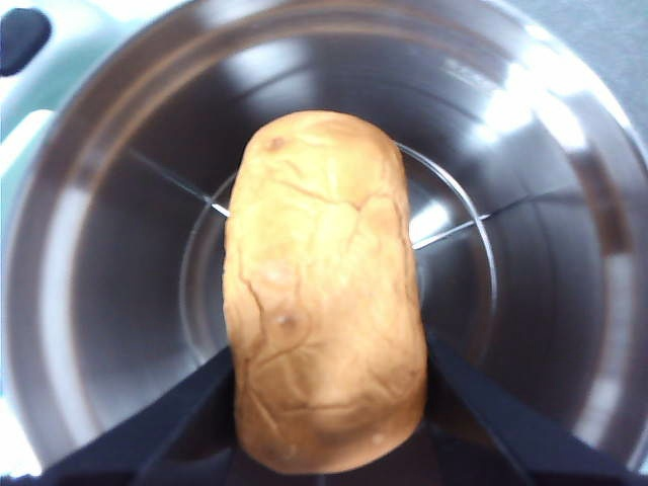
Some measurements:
- Depth estimate for the steel pot seen at (102, 305), please. Answer in inches.
- 5.1 inches.
- Say which is nearer to the lens: pixel (611, 209) or pixel (343, 352).
- Pixel (343, 352).
- How far back from the lens is the orange-brown potato seen at (324, 295)? Answer in inches.
- 3.6 inches.
